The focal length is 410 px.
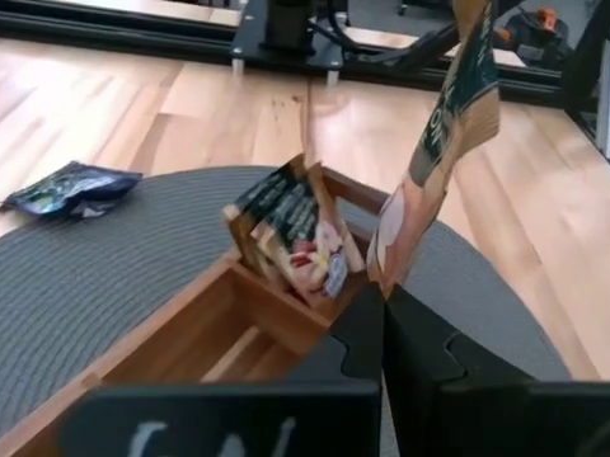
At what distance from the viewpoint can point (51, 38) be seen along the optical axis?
468 mm

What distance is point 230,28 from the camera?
0.51 metres

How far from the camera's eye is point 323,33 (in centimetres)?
47.5

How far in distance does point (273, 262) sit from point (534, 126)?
0.41m

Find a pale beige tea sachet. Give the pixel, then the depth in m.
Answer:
(442,141), 0.095 m

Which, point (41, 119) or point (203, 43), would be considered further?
point (203, 43)

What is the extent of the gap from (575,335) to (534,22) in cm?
187.7

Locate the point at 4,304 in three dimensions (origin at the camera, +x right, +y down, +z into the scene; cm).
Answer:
(-16.4, 4.2, 23.9)

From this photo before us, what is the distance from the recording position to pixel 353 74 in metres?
0.48

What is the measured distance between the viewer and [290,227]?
214 millimetres

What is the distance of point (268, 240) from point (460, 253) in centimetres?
16.4

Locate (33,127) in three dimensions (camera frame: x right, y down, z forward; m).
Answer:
(-0.222, -0.083, 0.359)

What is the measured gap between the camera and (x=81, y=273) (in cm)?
25.8

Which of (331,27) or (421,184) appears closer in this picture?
(421,184)

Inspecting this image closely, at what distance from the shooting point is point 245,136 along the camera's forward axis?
0.38 metres

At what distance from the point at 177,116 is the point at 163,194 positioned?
0.377ft

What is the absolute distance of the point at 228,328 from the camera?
0.740 ft

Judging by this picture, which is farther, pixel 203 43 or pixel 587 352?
pixel 203 43
